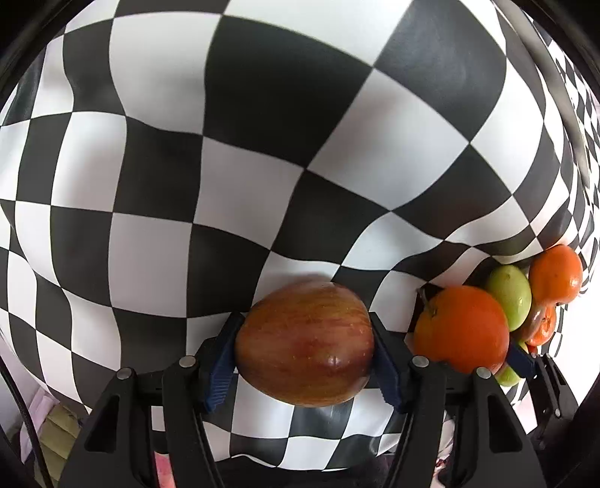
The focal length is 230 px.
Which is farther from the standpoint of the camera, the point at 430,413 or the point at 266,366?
the point at 266,366

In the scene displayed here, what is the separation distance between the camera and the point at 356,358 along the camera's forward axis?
0.076 metres

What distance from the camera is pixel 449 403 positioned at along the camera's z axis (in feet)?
0.177

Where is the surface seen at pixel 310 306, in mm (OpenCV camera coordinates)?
(3, 19, 82)

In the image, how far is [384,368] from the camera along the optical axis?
7.1cm

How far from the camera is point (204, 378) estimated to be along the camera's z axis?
2.44 inches

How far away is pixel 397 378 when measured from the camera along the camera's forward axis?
0.201 feet

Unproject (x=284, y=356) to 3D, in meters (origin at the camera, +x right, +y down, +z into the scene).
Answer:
(-0.006, 0.035, 0.074)

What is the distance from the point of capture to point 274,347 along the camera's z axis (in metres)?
0.076

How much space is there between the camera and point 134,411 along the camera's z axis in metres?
0.044

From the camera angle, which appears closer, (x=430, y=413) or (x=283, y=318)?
(x=430, y=413)

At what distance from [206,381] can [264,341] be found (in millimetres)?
26

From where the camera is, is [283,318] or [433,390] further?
[283,318]

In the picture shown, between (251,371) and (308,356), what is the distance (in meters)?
0.025

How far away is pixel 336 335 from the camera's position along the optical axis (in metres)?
0.075

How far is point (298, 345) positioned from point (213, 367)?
0.099 feet

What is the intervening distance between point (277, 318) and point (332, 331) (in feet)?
0.067

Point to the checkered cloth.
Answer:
(263, 150)

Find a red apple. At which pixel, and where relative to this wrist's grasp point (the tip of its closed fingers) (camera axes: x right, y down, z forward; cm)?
(305, 344), offset (0.1, -0.5, -5.7)
